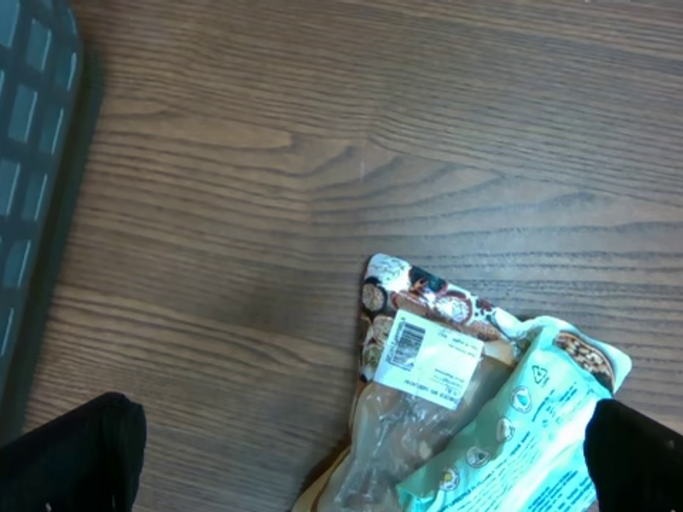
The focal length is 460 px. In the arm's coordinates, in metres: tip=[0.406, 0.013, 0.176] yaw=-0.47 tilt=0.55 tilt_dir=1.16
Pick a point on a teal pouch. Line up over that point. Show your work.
Teal pouch: pixel (527, 425)
Spot straight below the gripper: (368, 347)
Offset right in the picture ~ 0.078 m
Offset up in the picture ~ -0.035 m
Picture right, in the arm's axes = (cos(yaw), sin(yaw)) = (cos(-0.47), sin(-0.47)) = (0.892, -0.453)
Picture up, in the arm's axes = (-sin(yaw), cos(yaw)) = (0.453, 0.892)
Move = offset right * picture right + offset up * picture up = 0.078 * (0.892, -0.453) + (-0.035) * (0.453, 0.892) = (0.054, -0.067) m
Goal = tip + move = (0.406, 0.013) + (0.054, -0.067) = (0.460, -0.054) m
Distance to move = sqrt(0.054**2 + (-0.067)**2) = 0.086 m
Lined up before moving (within 0.02 m)? 0.086 >= 0.02, so no
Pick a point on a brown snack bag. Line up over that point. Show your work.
Brown snack bag: pixel (421, 354)
Spot straight below the gripper: (368, 347)
Offset right in the picture ~ 0.028 m
Offset up in the picture ~ -0.003 m
Picture right, in the arm's axes = (cos(yaw), sin(yaw)) = (cos(-0.47), sin(-0.47)) = (0.892, -0.453)
Picture up, in the arm's axes = (-sin(yaw), cos(yaw)) = (0.453, 0.892)
Move = offset right * picture right + offset up * picture up = 0.028 * (0.892, -0.453) + (-0.003) * (0.453, 0.892) = (0.024, -0.015) m
Goal = tip + move = (0.406, 0.013) + (0.024, -0.015) = (0.430, -0.002) m
Distance to move = sqrt(0.024**2 + (-0.015)**2) = 0.028 m
Lined up before moving (within 0.02 m)? 0.028 >= 0.02, so no
